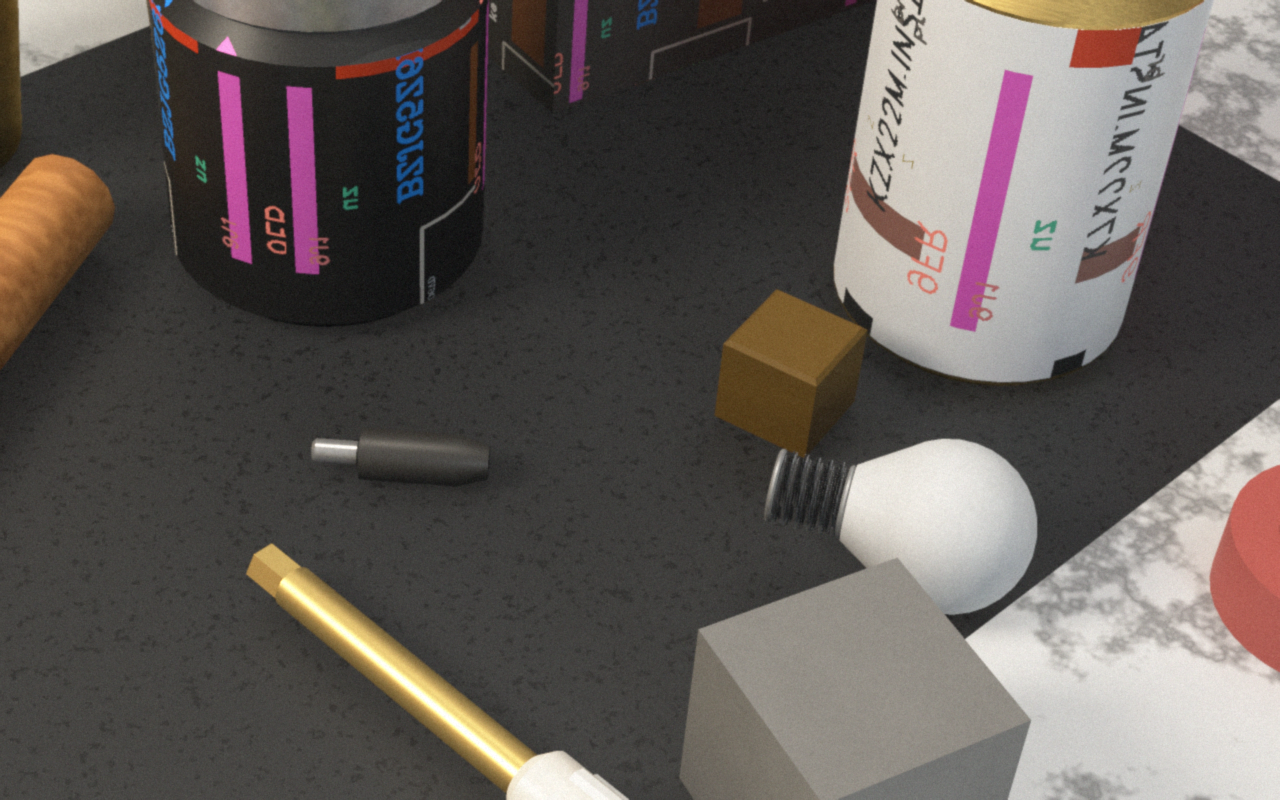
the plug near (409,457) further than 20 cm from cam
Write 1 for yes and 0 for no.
1
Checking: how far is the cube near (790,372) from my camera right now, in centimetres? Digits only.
49.2
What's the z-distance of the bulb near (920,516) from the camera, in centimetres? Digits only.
44.9
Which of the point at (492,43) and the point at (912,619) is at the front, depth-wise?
point at (912,619)
